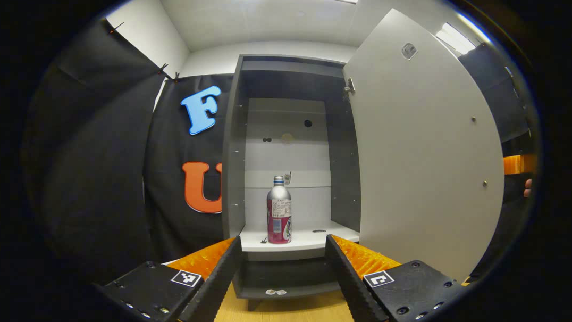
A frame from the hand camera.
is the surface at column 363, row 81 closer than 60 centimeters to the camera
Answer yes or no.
yes
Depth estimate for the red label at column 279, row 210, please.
38.3 centimeters
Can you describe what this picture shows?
A gripper with two orange-backed fingers faces an open cabinet holding a bottle, with large colorful letters hanging on black fabric to the left.
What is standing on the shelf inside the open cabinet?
a pink and silver bottle
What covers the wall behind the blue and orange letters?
black fabric
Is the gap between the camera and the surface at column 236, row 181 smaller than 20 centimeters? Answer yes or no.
no
